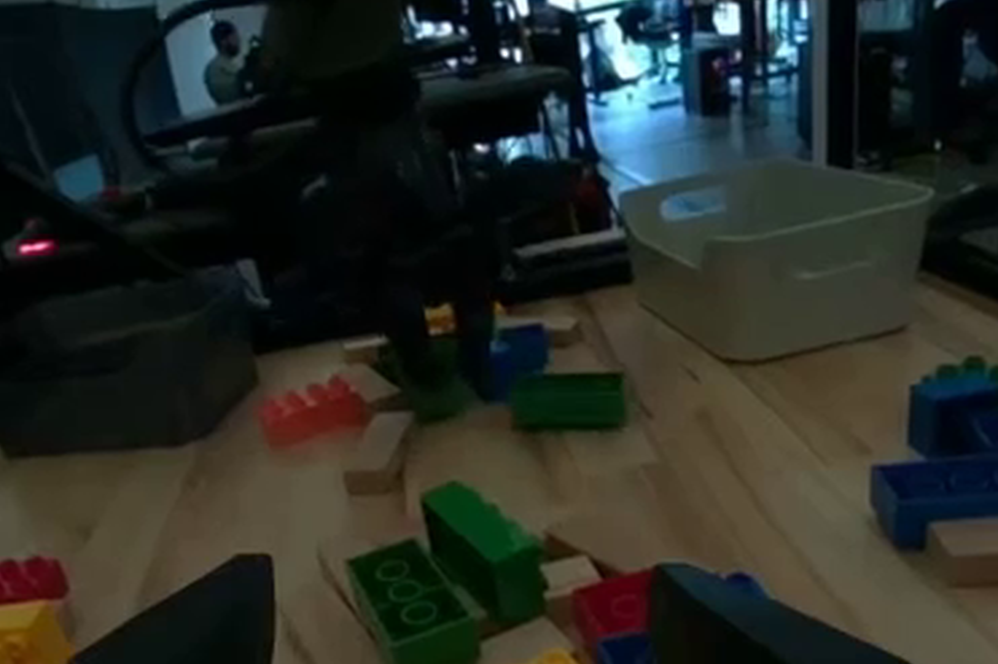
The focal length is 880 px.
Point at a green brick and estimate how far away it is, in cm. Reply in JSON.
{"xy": [420, 625], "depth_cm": 31.0}
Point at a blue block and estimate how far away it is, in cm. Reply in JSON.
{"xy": [969, 487], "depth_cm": 34.6}
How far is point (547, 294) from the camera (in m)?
0.742
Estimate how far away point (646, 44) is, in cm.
405.3
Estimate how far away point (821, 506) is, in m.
0.391
